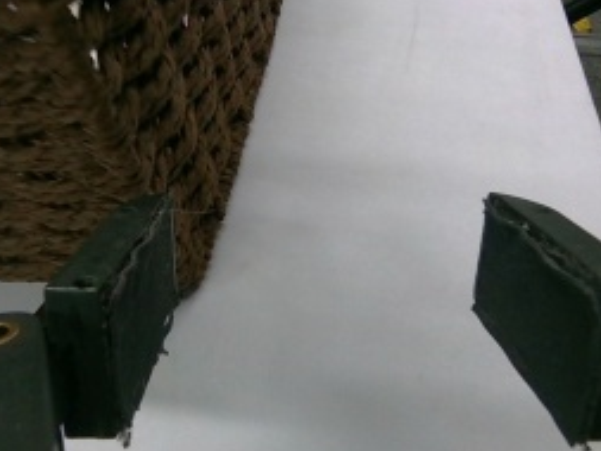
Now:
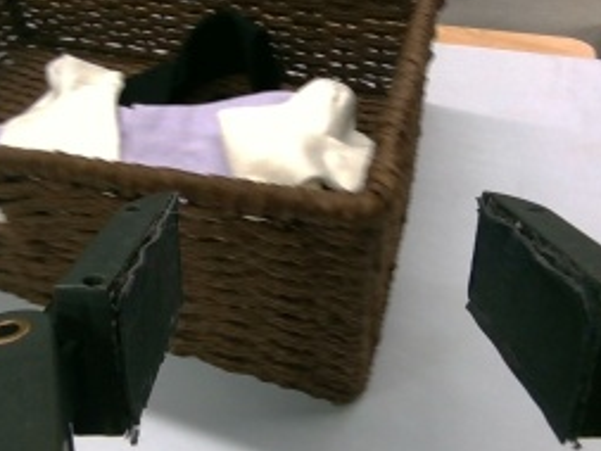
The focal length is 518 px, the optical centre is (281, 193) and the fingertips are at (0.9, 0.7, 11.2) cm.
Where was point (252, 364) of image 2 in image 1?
[33, 265]
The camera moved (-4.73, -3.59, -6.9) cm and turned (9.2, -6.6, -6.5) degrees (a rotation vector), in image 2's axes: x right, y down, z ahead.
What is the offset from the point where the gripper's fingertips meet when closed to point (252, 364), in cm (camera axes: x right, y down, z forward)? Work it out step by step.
Match in image 1: (33, 265)
Lens distortion: small
Corrected for the turn = (33, 265) rotated by (-9.2, 6.6, 6.5) degrees = (86, 321)
Disparity in x = 86 − 252 = -166 px
Pixels from centre = 86 − 281 = -195 px
Depth = (focal length × move right − pixels from centre × move ahead) / disparity = (518 × (-4.73) − (-195) × (-6.9)) / (-166) = (-2450.14 − 1345.5) / (-166) = -3795.64 / (-166) = 22.9 cm
Right of the camera = (x − centre x) × depth / focal length = (252 − 281) × 22.9 / 518 = -1.3 cm
Down from the camera = (y − centre y) × depth / focal length = (364 − 193) × 22.9 / 518 = 7.6 cm
Offset = (right, down, depth) − fingertips = (-1.3, 7.6, 22.9) − (0.9, 0.7, 11.2) = (-2.2, 6.9, 11.7) cm
Would the fingertips close on that exact spot? no
